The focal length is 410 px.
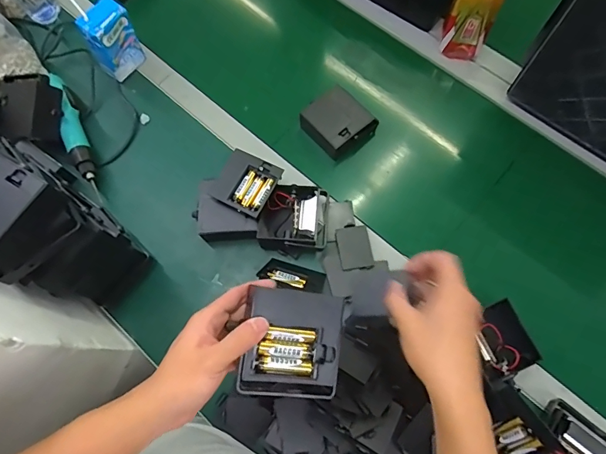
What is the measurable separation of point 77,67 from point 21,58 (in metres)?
0.082

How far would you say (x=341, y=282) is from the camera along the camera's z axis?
1.879ft

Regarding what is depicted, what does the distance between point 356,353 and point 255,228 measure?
0.213 metres

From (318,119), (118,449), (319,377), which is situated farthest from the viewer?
(318,119)

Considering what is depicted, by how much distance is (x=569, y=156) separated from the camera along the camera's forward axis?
2.238ft

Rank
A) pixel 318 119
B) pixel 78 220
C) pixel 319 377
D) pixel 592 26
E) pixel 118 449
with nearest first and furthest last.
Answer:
pixel 118 449 < pixel 319 377 < pixel 78 220 < pixel 592 26 < pixel 318 119

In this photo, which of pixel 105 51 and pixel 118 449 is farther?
pixel 105 51

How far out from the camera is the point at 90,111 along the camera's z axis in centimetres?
68.6

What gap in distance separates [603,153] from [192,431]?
0.683 metres

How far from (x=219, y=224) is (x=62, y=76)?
0.413 meters

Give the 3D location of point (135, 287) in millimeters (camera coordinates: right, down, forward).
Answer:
(-236, 85, 576)

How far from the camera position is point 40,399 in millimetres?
442

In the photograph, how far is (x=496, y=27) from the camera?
0.640 meters

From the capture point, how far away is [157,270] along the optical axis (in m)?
0.584

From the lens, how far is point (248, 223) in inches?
22.49

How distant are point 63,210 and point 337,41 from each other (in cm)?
63.6

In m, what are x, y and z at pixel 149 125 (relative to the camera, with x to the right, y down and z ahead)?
(-0.254, -0.168, 0.676)

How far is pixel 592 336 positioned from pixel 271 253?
0.733 m

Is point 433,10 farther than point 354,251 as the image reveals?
Yes

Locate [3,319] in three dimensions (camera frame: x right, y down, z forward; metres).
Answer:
(-0.269, 0.084, 0.368)

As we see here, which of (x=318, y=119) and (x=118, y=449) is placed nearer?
(x=118, y=449)

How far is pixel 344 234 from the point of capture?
59.1 centimetres

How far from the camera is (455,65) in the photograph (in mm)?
721
